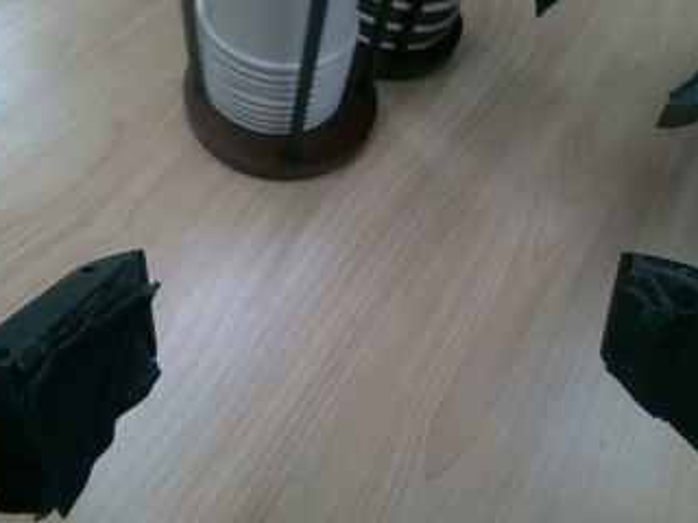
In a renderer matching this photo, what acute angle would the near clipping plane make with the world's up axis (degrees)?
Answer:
62
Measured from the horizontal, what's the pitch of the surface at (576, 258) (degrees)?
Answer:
0
